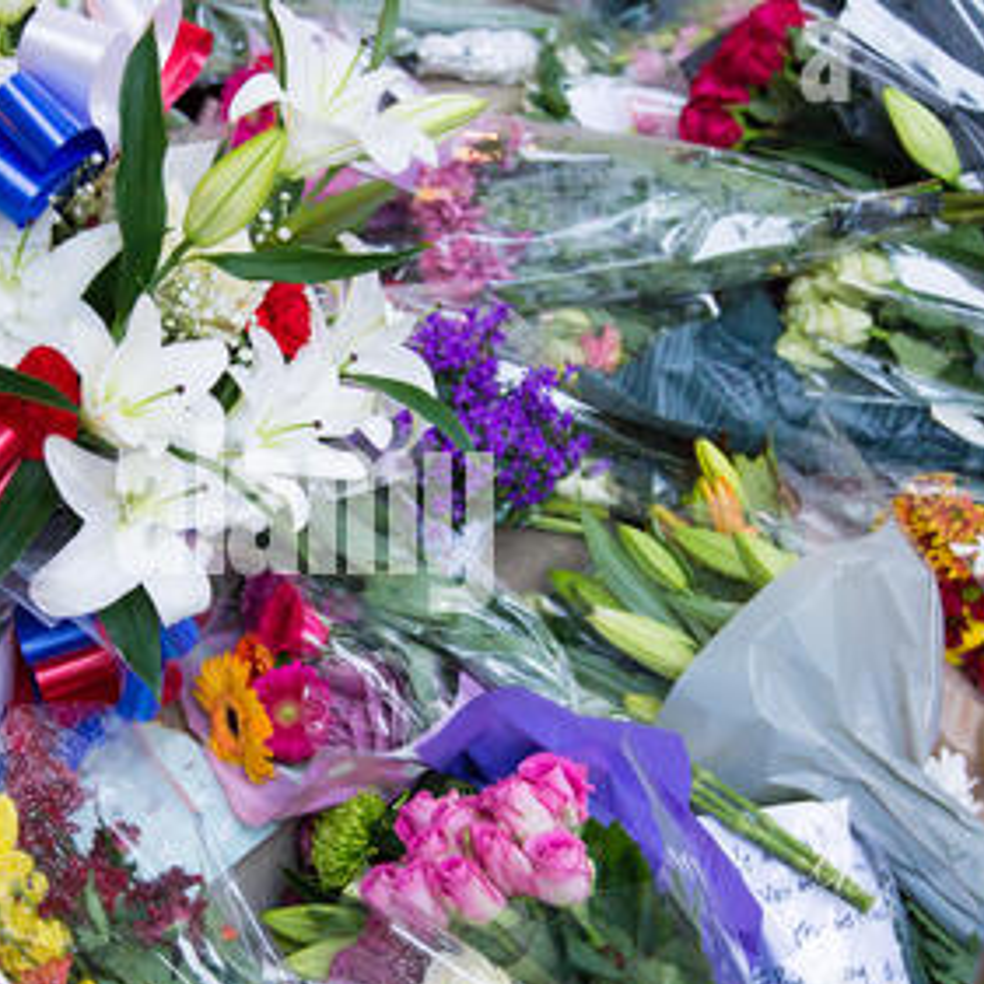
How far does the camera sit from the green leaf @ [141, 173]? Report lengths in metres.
0.977 m.
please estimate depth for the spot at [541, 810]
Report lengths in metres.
0.994 m.
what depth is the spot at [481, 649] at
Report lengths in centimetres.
Approximately 126.0 cm.
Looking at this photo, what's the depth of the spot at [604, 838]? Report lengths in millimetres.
Its depth is about 1023 mm.
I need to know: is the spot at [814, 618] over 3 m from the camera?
No.
